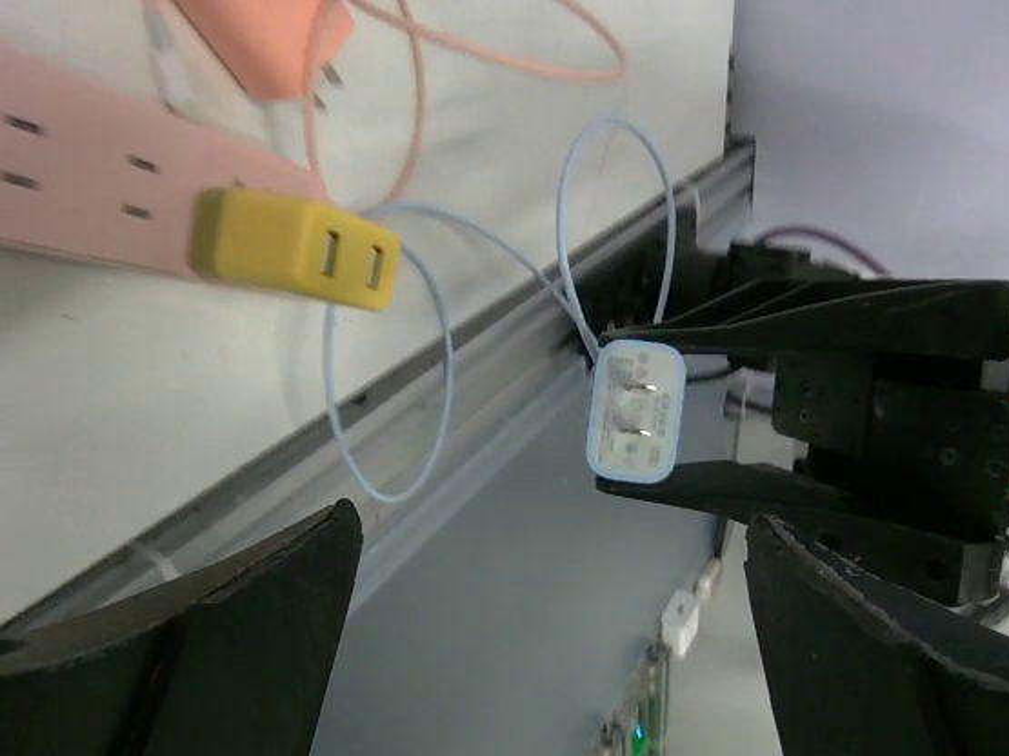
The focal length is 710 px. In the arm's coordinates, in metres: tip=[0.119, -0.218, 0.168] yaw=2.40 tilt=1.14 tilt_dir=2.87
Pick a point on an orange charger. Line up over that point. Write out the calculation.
Orange charger: pixel (257, 37)
Going straight down, the gripper lands at: (91, 387)
Offset right in the picture ≈ 0.063 m
Offset up in the picture ≈ 0.097 m
Picture right, in the arm's axes = (cos(yaw), sin(yaw)) = (cos(2.40), sin(2.40)) = (-0.737, 0.675)
Picture up, in the arm's axes = (-sin(yaw), cos(yaw)) = (-0.675, -0.737)
Move = offset right × picture right + offset up × picture up = 0.063 × (-0.737, 0.675) + 0.097 × (-0.675, -0.737) = (-0.112, -0.029) m
Goal = tip + move = (0.119, -0.218) + (-0.112, -0.029) = (0.007, -0.247) m
Length of the move = √((-0.112)² + (-0.029)²) = 0.116 m
Already lined up (within 0.02 m)? 0.116 ≥ 0.02, so no
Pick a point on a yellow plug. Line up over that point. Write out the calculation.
Yellow plug: pixel (257, 237)
Going straight down, the gripper lands at: (91, 387)
Offset right in the picture ≈ 0.025 m
Offset up in the picture ≈ 0.046 m
Picture right, in the arm's axes = (cos(yaw), sin(yaw)) = (cos(2.40), sin(2.40)) = (-0.737, 0.675)
Picture up, in the arm's axes = (-sin(yaw), cos(yaw)) = (-0.675, -0.737)
Move = offset right × picture right + offset up × picture up = 0.025 × (-0.737, 0.675) + 0.046 × (-0.675, -0.737) = (-0.049, -0.017) m
Goal = tip + move = (0.119, -0.218) + (-0.049, -0.017) = (0.070, -0.235) m
Length of the move = √((-0.049)² + (-0.017)²) = 0.052 m
Already lined up (within 0.02 m)? 0.052 ≥ 0.02, so no
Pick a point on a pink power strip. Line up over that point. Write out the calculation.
Pink power strip: pixel (102, 171)
Going straight down, the gripper lands at: (91, 387)
Offset right in the picture ≈ 0.004 m
Offset up in the picture ≈ 0.064 m
Picture right, in the arm's axes = (cos(yaw), sin(yaw)) = (cos(2.40), sin(2.40)) = (-0.737, 0.675)
Picture up, in the arm's axes = (-sin(yaw), cos(yaw)) = (-0.675, -0.737)
Move = offset right × picture right + offset up × picture up = 0.004 × (-0.737, 0.675) + 0.064 × (-0.675, -0.737) = (-0.046, -0.044) m
Goal = tip + move = (0.119, -0.218) + (-0.046, -0.044) = (0.073, -0.262) m
Length of the move = √((-0.046)² + (-0.044)²) = 0.064 m
Already lined up (within 0.02 m)? 0.064 ≥ 0.02, so no
